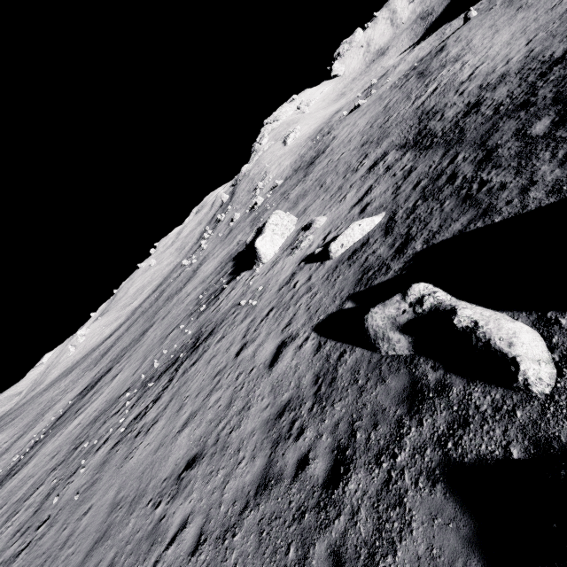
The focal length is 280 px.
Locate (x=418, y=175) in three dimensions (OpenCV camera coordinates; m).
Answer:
(6.64, -5.29, 13.94)

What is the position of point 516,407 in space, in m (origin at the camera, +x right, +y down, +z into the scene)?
(3.47, 1.85, 4.22)

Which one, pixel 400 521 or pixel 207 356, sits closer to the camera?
pixel 400 521

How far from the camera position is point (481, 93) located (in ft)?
54.4

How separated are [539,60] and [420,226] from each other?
40.4 ft

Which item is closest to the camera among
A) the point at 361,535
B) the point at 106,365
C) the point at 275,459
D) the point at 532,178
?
the point at 361,535

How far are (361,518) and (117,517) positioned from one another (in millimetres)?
9906

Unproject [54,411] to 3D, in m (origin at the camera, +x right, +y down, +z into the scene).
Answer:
(-30.87, 17.26, 38.22)

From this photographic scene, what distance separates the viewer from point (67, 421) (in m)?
28.0

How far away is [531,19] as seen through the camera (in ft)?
69.2

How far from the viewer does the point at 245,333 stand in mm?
14352

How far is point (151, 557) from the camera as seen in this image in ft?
24.5

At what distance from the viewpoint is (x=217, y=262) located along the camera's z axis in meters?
41.1

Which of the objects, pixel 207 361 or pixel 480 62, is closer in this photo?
pixel 207 361

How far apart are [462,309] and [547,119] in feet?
28.9

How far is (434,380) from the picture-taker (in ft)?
18.1

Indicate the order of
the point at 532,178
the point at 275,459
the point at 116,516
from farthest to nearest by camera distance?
the point at 116,516, the point at 532,178, the point at 275,459

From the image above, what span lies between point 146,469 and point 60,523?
5.89 m

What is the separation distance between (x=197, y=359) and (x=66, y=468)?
432 inches

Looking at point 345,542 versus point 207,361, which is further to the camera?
point 207,361

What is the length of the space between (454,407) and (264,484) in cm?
466

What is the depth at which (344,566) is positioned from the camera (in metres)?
4.37

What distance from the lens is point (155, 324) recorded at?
119ft
